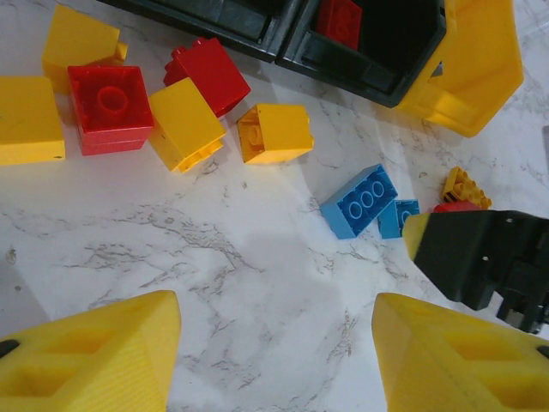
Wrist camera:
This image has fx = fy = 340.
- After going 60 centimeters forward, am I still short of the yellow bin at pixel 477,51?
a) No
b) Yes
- a)
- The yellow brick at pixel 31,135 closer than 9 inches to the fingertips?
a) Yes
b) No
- a)
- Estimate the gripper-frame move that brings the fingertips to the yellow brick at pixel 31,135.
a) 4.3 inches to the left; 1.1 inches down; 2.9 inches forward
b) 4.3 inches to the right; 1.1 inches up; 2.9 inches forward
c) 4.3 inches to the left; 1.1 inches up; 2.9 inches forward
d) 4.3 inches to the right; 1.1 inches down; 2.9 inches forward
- c)
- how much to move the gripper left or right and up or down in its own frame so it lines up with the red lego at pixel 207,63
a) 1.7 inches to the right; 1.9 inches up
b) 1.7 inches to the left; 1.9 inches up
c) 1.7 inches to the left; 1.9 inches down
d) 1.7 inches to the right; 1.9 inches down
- b)
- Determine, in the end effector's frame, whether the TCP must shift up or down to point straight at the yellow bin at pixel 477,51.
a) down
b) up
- b)
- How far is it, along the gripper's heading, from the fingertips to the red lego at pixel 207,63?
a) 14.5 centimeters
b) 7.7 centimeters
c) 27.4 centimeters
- a)
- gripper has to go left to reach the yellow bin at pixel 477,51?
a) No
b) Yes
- a)
